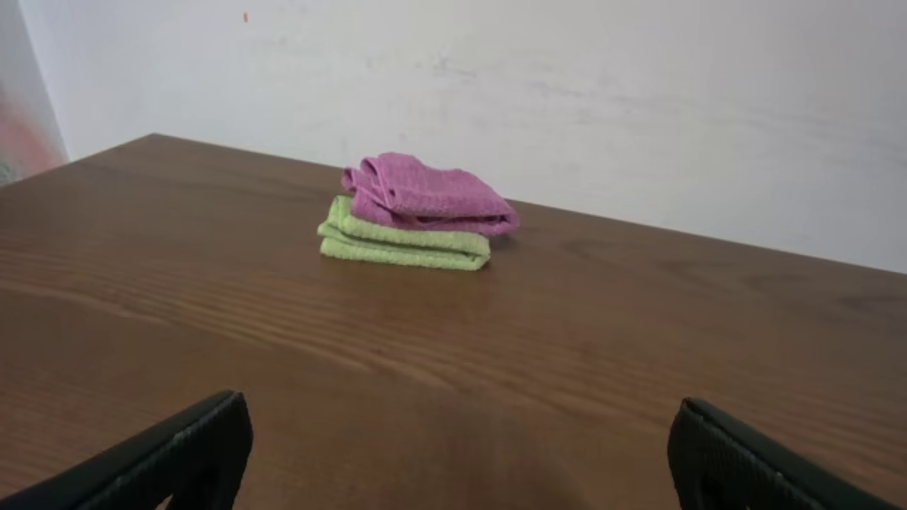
Check whether the cloth at [360, 240] sits less than 50 cm away from the jaw tips. Yes or no?
yes
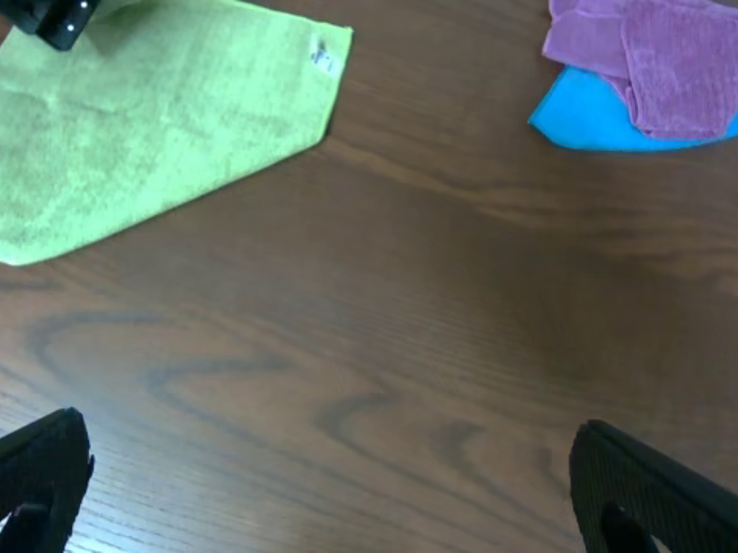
Check whether the cloth at [109, 128] sits less than 20 cm away from the jaw tips. Yes or no?
no
